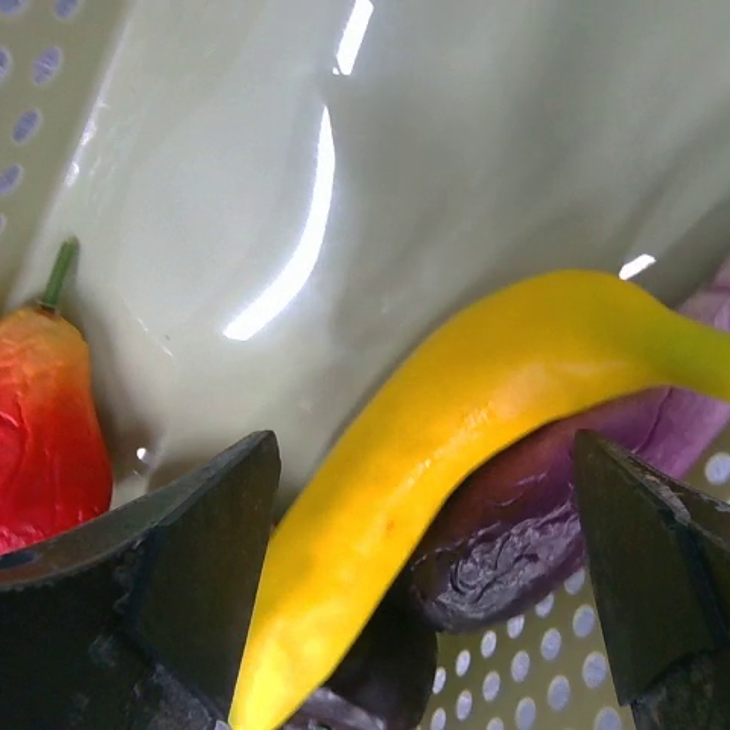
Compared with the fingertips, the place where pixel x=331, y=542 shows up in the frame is lower.
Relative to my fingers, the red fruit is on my left.
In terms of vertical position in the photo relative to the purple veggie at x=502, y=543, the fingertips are further up.
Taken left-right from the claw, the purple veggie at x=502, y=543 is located 2.2 cm to the right.
